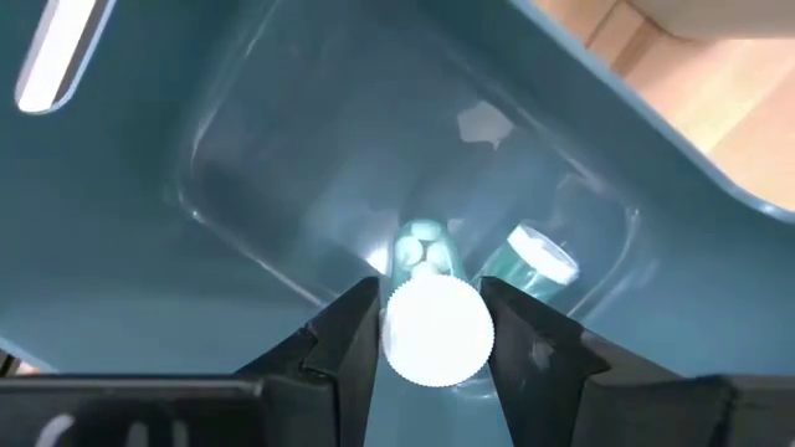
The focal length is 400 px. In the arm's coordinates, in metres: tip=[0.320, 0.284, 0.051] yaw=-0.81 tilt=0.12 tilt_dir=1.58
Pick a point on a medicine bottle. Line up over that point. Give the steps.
Medicine bottle: pixel (436, 328)
Going straight down, the gripper lands at: (437, 296)
Offset right in the image ≈ 0.000 m
Offset up in the image ≈ 0.004 m
Image right, in the arm's axes = (cos(yaw), sin(yaw)) = (cos(-0.81), sin(-0.81)) = (0.689, -0.724)
Image up, in the arm's axes = (-sin(yaw), cos(yaw)) = (0.724, 0.689)
Move = offset right * image right + offset up * image up = 0.000 * (0.689, -0.724) + 0.004 * (0.724, 0.689) = (0.003, 0.003) m
New position = tip + move = (0.320, 0.284) + (0.003, 0.003) = (0.323, 0.287) m
Length of the move = sqrt(0.003^2 + 0.003^2) = 0.004 m
Lined up to begin with (within 0.02 m)? 0.004 < 0.02, so yes
